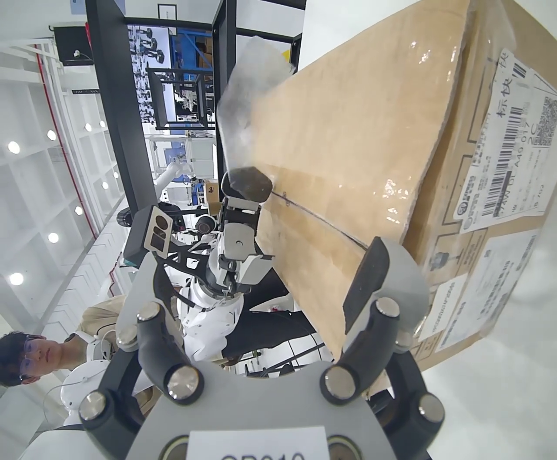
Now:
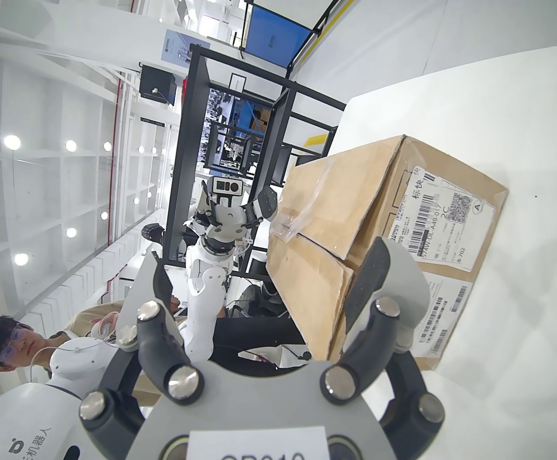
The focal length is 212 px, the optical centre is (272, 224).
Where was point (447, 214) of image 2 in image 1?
[535, 137]
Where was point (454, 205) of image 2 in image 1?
[543, 119]
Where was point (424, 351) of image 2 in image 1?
[481, 323]
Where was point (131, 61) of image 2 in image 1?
[40, 28]
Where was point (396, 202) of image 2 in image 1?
[473, 132]
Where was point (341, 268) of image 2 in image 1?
hidden
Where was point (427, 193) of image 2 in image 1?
[516, 103]
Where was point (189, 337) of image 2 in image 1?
[193, 336]
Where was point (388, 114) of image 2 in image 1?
out of view
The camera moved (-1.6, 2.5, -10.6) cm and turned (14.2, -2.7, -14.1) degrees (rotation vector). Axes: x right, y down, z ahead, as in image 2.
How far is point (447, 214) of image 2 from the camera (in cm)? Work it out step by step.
Match in image 1: (535, 137)
Lens distortion: too large to triangulate
Depth ≈ 20.9 cm
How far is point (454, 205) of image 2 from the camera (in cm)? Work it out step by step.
Match in image 1: (543, 119)
Lens distortion: too large to triangulate
Depth ≈ 20.8 cm
